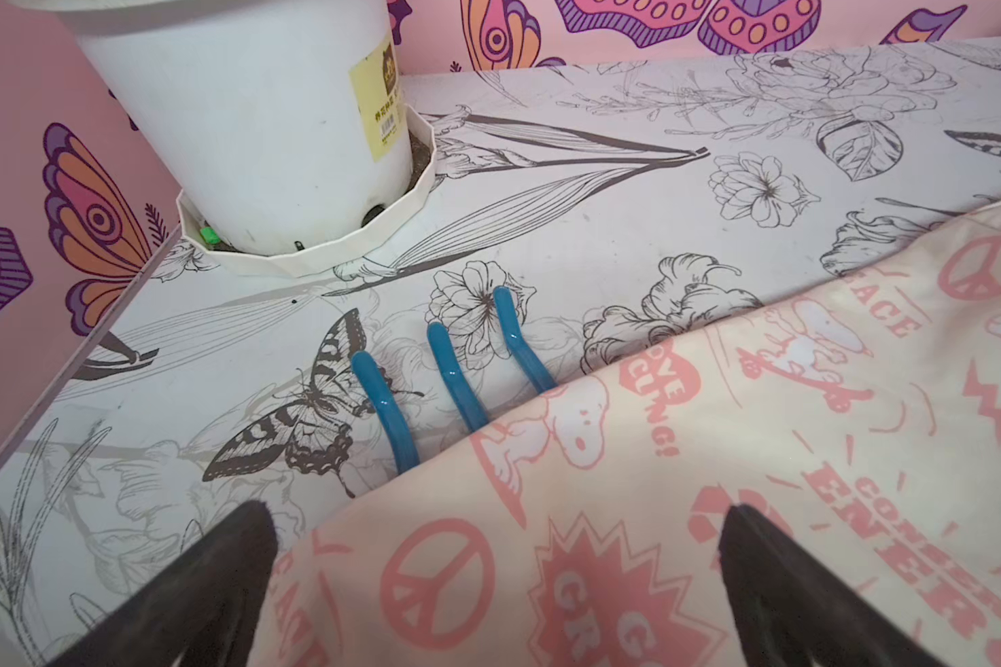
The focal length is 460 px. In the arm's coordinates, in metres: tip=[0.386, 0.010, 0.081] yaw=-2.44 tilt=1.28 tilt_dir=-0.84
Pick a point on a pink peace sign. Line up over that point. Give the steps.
Pink peace sign: at (432, 625)
Going straight down, the gripper lands at: (518, 590)
Offset right in the image ≈ -0.022 m
Offset up in the image ≈ -0.008 m
Image right, in the arm's axes = (cos(yaw), sin(yaw)) = (cos(-2.44), sin(-2.44)) = (-0.764, -0.645)
Image up, in the arm's axes = (-sin(yaw), cos(yaw)) = (0.645, -0.764)
Move = offset right × image right + offset up × image up = -0.022 × (-0.764, -0.645) + (-0.008) × (0.645, -0.764) = (0.012, 0.020) m
Goal = tip + move = (0.386, 0.010) + (0.012, 0.020) = (0.398, 0.030) m
Distance to move = √(0.012² + 0.020²) = 0.023 m
Already lined up (within 0.02 m)? 0.023 ≥ 0.02, so no
